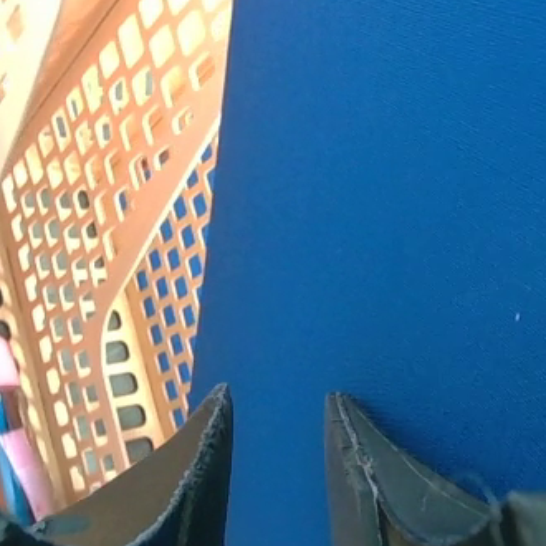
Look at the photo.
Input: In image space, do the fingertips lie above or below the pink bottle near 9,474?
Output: above
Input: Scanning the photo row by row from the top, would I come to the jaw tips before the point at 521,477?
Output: yep
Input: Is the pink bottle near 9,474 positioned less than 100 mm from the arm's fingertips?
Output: nope
